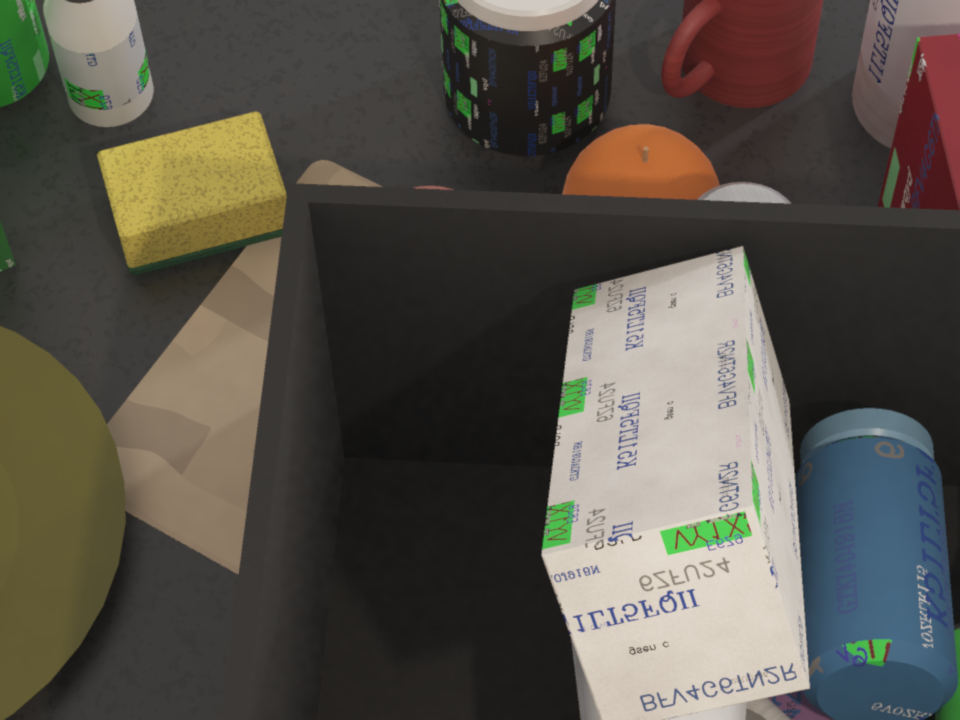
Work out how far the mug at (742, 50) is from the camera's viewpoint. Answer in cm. 117.7
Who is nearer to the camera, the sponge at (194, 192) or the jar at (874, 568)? jar
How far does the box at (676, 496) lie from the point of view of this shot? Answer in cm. 75.1
